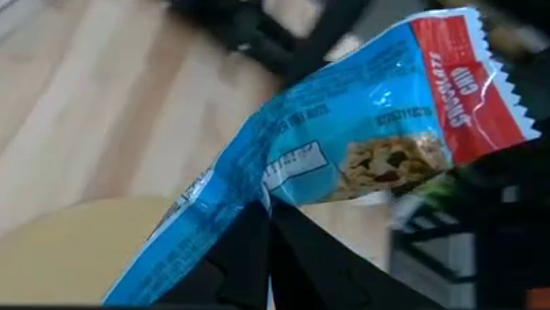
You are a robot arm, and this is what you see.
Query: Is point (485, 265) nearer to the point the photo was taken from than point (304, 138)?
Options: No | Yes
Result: No
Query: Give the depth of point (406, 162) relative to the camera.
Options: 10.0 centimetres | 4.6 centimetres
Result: 10.0 centimetres
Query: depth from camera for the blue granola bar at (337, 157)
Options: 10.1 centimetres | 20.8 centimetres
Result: 10.1 centimetres
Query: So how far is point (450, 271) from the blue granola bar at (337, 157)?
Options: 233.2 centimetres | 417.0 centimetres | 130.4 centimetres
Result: 233.2 centimetres
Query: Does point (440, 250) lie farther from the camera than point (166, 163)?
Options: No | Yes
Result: Yes
